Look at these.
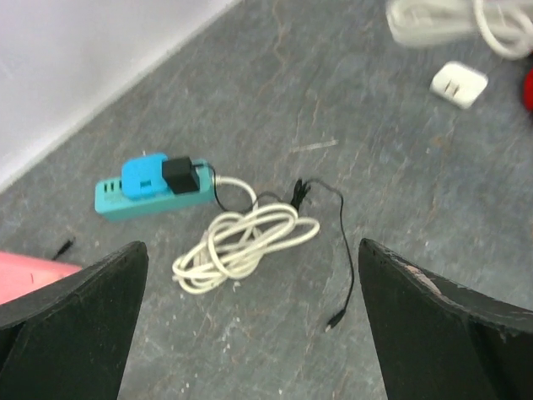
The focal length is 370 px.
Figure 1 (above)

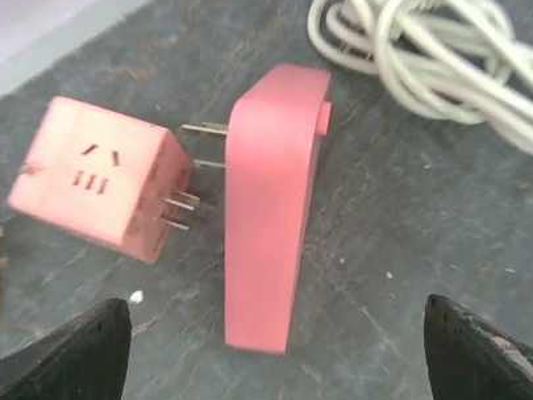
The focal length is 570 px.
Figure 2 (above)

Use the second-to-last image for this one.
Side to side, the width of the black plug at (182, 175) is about 38mm.
